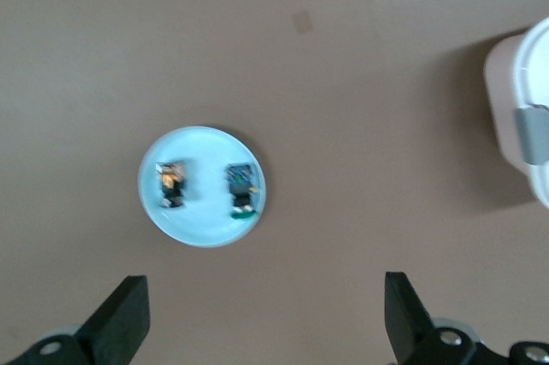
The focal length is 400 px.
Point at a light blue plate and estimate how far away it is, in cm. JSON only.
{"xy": [202, 223], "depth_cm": 61.7}
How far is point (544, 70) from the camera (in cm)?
41.4
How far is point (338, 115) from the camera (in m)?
0.585
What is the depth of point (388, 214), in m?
0.611
